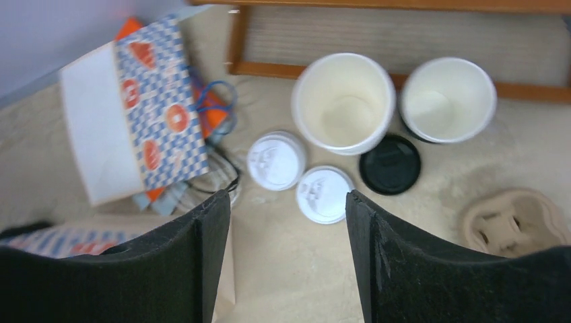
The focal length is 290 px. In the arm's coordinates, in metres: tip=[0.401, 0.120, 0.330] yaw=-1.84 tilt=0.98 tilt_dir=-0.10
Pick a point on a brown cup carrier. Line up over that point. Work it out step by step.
Brown cup carrier: at (514, 225)
Where the gripper would land: (338, 188)
Error right in the image ≈ 0.229 m
Error up in the image ≈ -0.050 m
Image right, in the arm's axes = (cos(yaw), sin(yaw)) = (cos(-1.84), sin(-1.84)) = (-0.266, -0.964)
Image up, in the arm's axes = (-sin(yaw), cos(yaw)) = (0.964, -0.266)
Move = error right × image right + error up × image up = 0.229 × (-0.266, -0.964) + (-0.050) × (0.964, -0.266) = (-0.109, -0.207) m
Goal = tip + move = (0.401, 0.120) + (-0.109, -0.207) = (0.292, -0.087) m
Distance to move = √((-0.109)² + (-0.207)²) = 0.234 m
Already lined up (within 0.02 m)? 0.234 ≥ 0.02, so no
